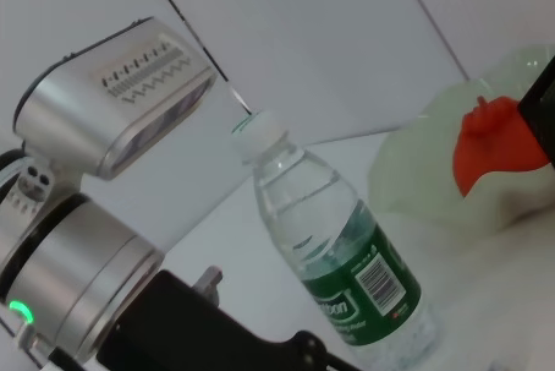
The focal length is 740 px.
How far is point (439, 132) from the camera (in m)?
0.65
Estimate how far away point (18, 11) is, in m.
0.90
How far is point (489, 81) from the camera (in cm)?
65.7
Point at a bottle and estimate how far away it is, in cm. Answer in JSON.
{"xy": [336, 261], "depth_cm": 43.3}
